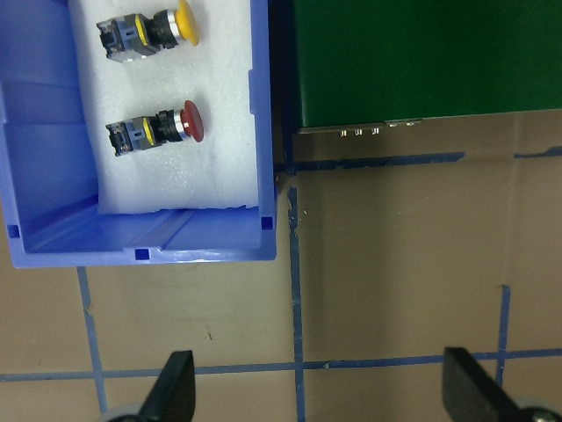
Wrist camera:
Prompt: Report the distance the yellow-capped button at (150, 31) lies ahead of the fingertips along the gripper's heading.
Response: About 20.9 centimetres along the axis.

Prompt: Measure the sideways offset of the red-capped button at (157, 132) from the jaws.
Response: Roughly 12.6 centimetres to the left for the red-capped button at (157, 132).

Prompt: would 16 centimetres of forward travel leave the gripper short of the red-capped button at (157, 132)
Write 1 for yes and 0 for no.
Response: 1

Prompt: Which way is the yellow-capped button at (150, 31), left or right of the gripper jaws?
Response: Left for the yellow-capped button at (150, 31).

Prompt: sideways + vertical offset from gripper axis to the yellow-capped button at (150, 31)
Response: To center the yellow-capped button at (150, 31) on the tool axis, the gripper moves 12.7 centimetres to the left and 19.0 centimetres up.

